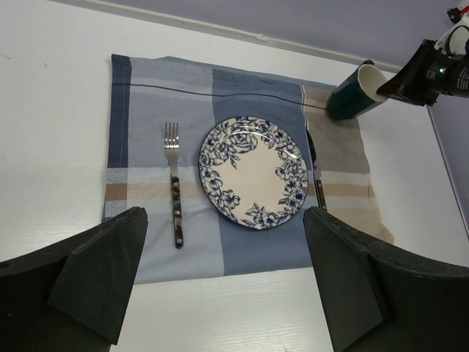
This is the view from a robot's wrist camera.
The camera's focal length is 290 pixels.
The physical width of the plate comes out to 212 millimetres.
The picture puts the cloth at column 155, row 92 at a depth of 510 millimetres.
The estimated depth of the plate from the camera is 530 millimetres.
